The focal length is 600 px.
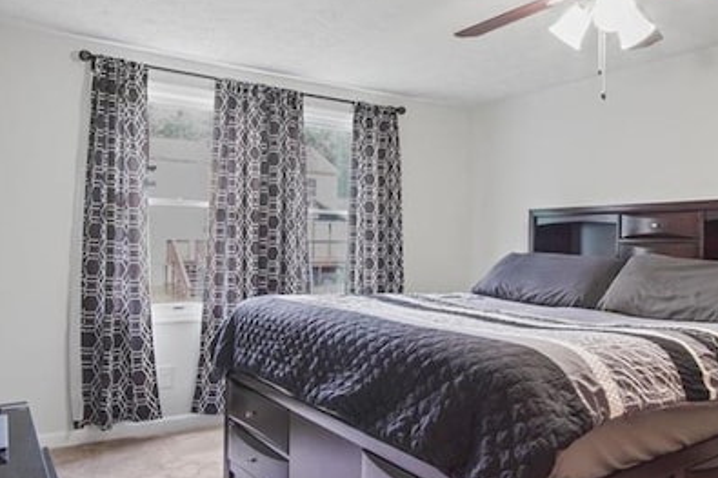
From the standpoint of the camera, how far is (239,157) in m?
4.10

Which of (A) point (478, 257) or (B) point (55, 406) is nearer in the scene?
(B) point (55, 406)

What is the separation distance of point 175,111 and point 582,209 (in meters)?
2.79

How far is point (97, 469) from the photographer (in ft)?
11.0

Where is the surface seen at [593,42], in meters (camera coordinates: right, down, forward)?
(1.35, -1.13, 3.31)

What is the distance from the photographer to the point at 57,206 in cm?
373

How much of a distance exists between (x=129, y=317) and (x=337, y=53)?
2.01 m

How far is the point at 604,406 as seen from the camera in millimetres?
1508

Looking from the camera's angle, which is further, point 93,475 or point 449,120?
point 449,120

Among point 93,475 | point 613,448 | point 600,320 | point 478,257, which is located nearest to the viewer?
point 613,448

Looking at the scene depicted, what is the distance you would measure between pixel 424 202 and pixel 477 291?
4.44ft

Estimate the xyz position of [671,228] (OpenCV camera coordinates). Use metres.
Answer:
(1.85, -0.07, 3.32)

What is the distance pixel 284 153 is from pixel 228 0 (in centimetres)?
136

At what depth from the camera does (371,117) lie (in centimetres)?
460

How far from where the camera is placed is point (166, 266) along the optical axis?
415cm

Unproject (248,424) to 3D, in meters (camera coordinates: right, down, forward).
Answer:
(-0.50, 0.87, 2.90)

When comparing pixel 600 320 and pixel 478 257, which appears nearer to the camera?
pixel 600 320

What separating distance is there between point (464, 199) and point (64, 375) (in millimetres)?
3156

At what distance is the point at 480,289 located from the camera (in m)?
3.73

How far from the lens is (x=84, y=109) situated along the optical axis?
12.4 ft

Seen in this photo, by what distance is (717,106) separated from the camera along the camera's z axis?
324 cm

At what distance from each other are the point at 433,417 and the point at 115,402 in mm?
2669

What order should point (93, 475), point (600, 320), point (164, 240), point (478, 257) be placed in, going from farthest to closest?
point (478, 257), point (164, 240), point (93, 475), point (600, 320)
